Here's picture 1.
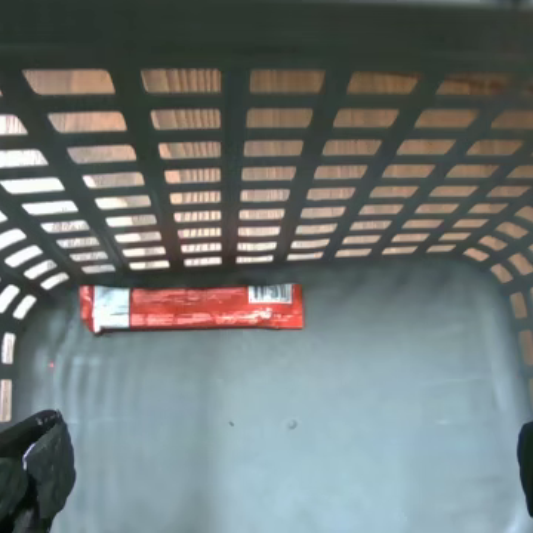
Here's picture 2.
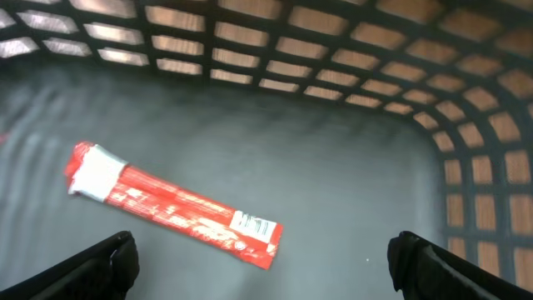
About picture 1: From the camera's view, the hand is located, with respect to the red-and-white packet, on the right.
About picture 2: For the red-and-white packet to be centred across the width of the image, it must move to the right.
